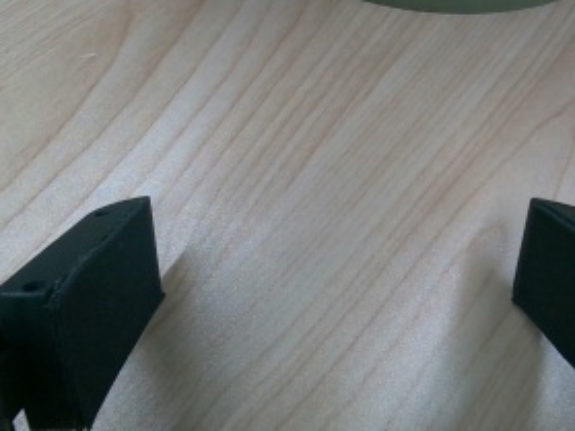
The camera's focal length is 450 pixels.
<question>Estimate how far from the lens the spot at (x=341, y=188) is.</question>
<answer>About 11.4 cm.</answer>
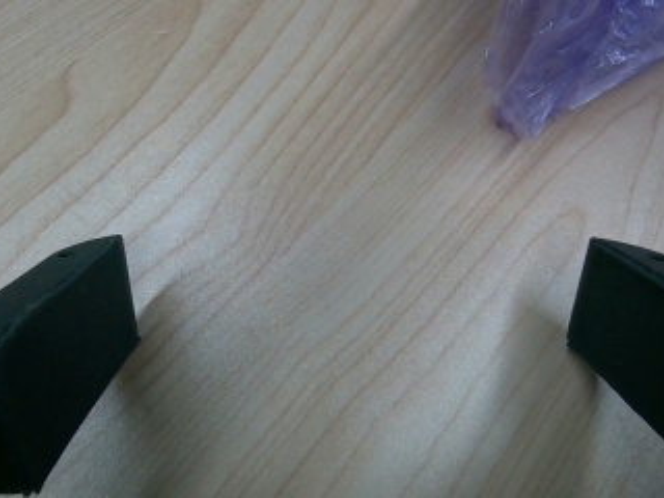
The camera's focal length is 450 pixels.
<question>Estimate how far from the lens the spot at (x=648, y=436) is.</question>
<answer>About 9.1 cm.</answer>
